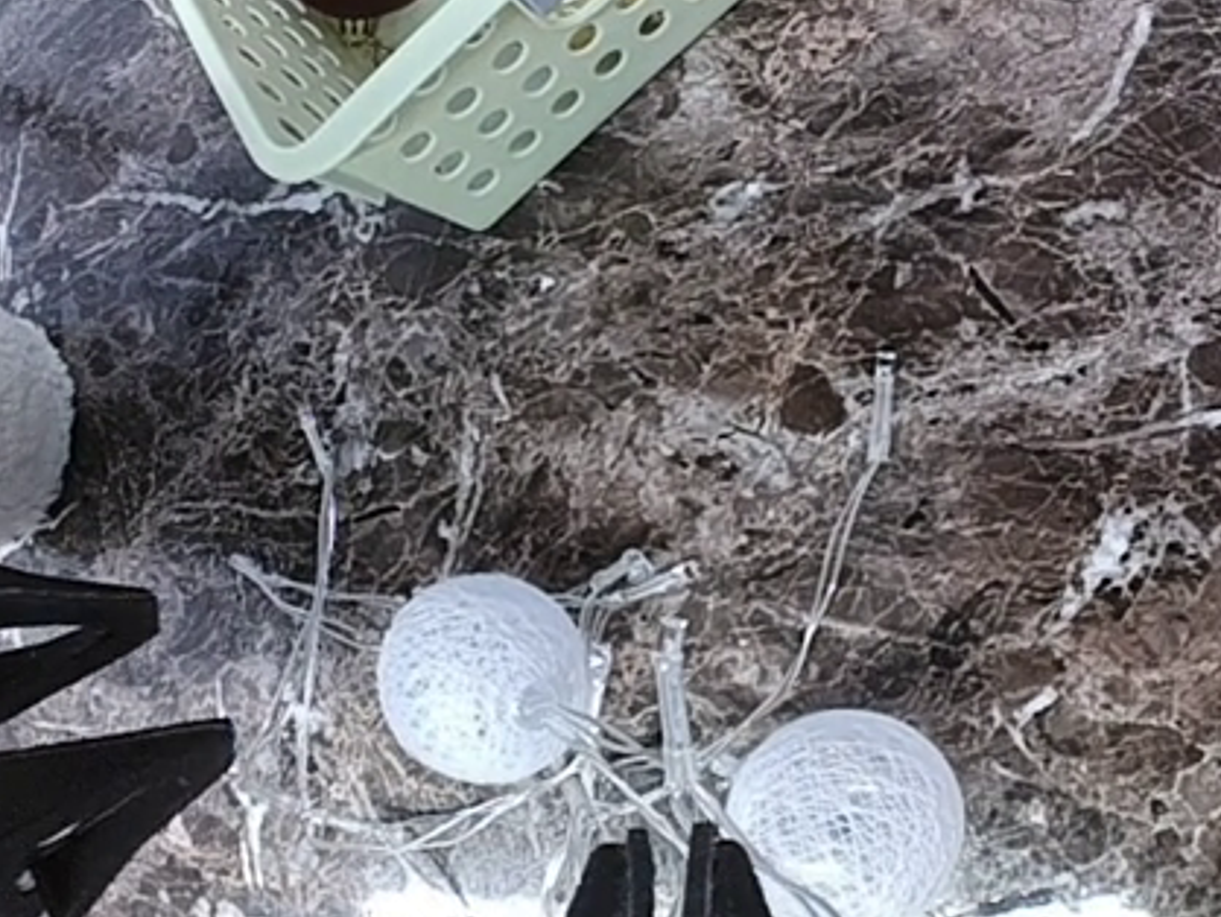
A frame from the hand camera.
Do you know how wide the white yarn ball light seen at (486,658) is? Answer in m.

My estimate is 0.048 meters.

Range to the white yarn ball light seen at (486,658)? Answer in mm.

Around 213 millimeters.

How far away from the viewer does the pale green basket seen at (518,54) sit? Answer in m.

Somewhere near 0.215 meters.

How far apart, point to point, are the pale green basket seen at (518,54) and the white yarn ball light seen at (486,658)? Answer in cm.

Roughly 13.5 centimeters in a straight line.

